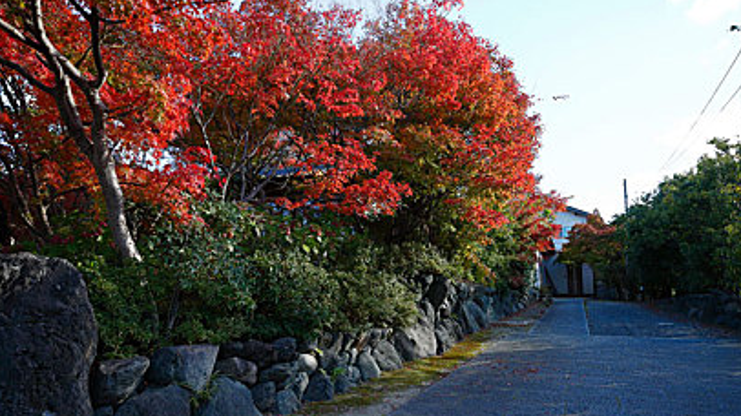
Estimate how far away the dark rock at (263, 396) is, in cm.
449.2
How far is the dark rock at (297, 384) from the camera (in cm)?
496.1
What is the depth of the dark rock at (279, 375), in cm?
466.4
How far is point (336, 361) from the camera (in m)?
5.672
